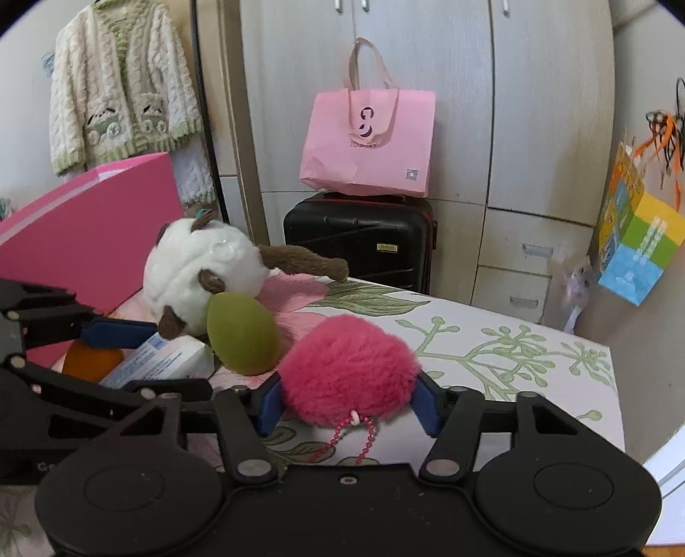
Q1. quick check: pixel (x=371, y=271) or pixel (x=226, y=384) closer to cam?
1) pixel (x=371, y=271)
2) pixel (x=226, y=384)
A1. 2) pixel (x=226, y=384)

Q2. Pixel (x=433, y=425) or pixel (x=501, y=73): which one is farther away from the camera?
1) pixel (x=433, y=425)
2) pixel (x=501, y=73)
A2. 2) pixel (x=501, y=73)

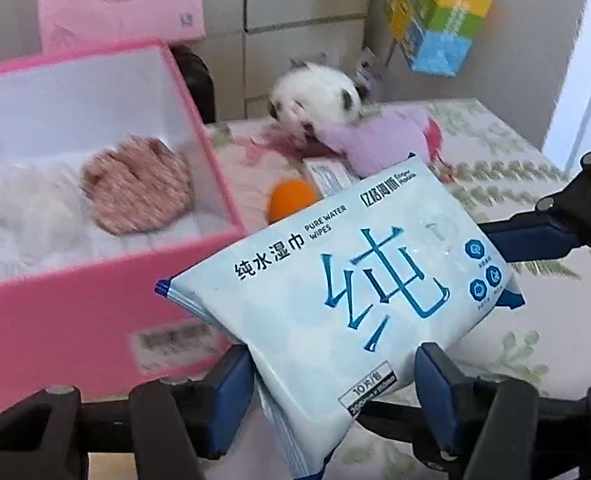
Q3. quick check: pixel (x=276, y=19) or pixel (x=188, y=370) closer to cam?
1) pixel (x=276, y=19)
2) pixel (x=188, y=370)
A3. 2) pixel (x=188, y=370)

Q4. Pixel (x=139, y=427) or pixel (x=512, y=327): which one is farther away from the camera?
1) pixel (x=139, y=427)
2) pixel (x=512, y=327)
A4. 2) pixel (x=512, y=327)

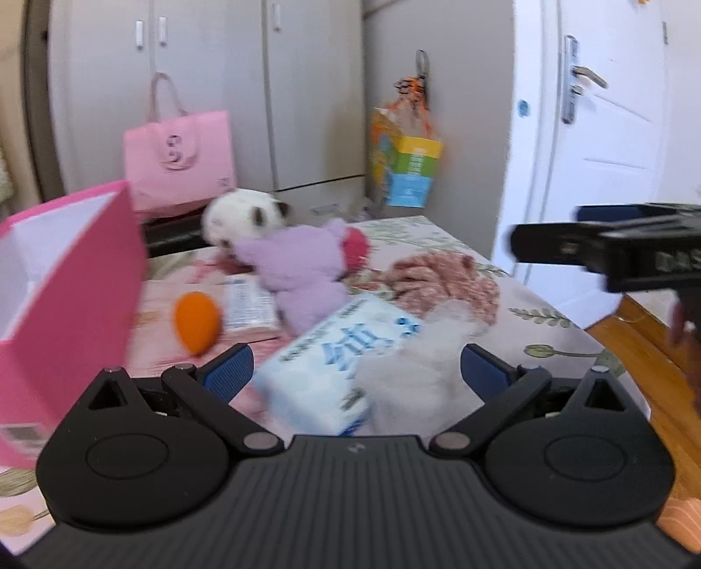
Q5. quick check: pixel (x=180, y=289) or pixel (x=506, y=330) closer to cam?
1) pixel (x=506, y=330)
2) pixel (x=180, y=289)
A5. 1) pixel (x=506, y=330)

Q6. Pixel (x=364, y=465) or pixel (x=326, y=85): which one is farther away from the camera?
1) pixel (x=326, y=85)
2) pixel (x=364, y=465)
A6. 1) pixel (x=326, y=85)

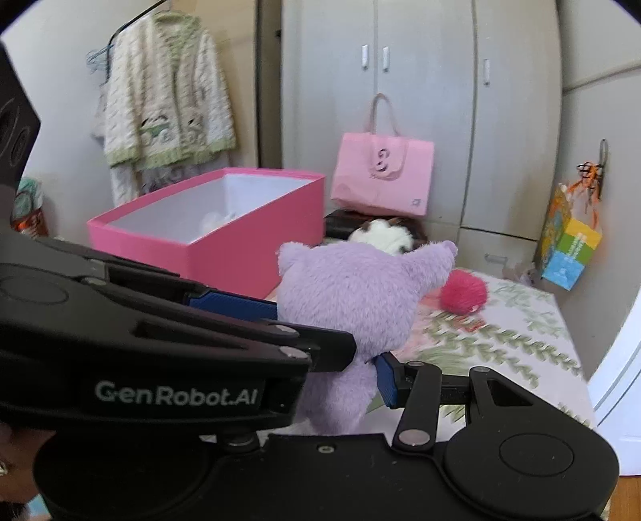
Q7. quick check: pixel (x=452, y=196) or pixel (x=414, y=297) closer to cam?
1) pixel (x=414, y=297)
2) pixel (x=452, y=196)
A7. 1) pixel (x=414, y=297)

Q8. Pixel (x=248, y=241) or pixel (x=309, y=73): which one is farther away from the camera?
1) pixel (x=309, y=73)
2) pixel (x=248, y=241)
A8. 1) pixel (x=309, y=73)

